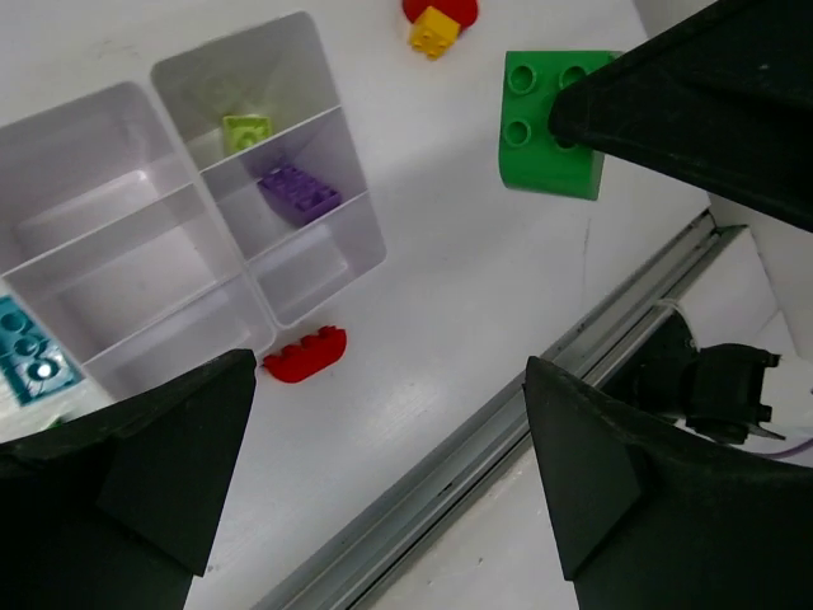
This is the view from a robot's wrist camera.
In pixel coordinates where y counts downward from the top row, which of the red lego at x=302, y=359 or the green lego at x=540, y=164 has the larger y value?
a) the red lego
b) the green lego
=> a)
Passing an item from the spot of the red lego at x=302, y=359 to the spot of the green lego at x=540, y=164, which image direction does it move: right or left?
a) right
b) left
=> a)
If the arm drove the camera straight at either of the purple lego at x=295, y=193 or the green lego at x=540, y=164 at the same speed, which would leave more time to stop before impact?
a) the green lego
b) the purple lego
=> b)
If a banner gradually covered the image from the top down, which of the red lego at x=302, y=359 or the green lego at x=540, y=164 would be hidden first?
a) the red lego
b) the green lego
=> b)
In a mirror-image copy of this photo, is the red lego at x=302, y=359 to the left or right of the green lego at x=540, y=164?
a) left
b) right
=> b)
